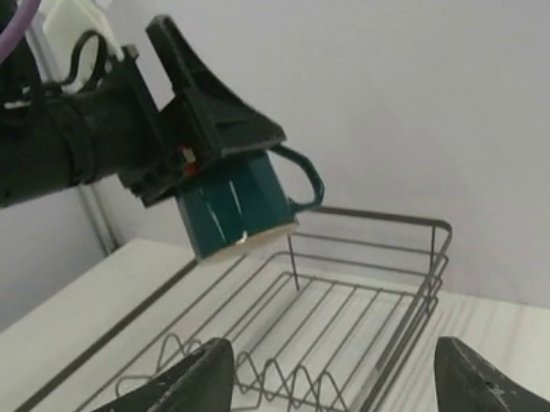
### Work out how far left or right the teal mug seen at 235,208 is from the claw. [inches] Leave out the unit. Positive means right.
-3.0

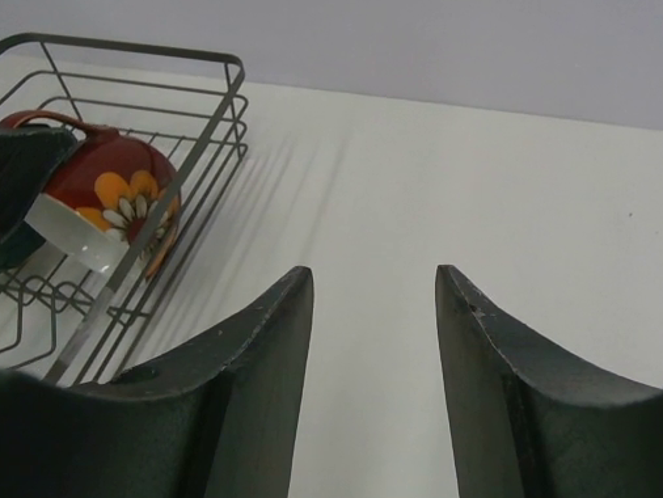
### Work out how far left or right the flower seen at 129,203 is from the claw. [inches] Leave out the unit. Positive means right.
-6.6

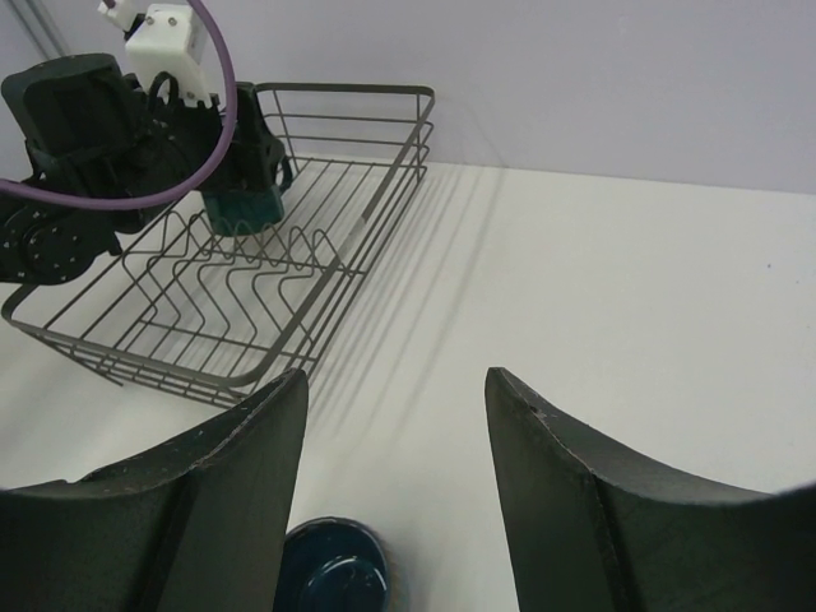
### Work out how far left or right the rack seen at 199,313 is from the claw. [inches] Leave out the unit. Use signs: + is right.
-8.1

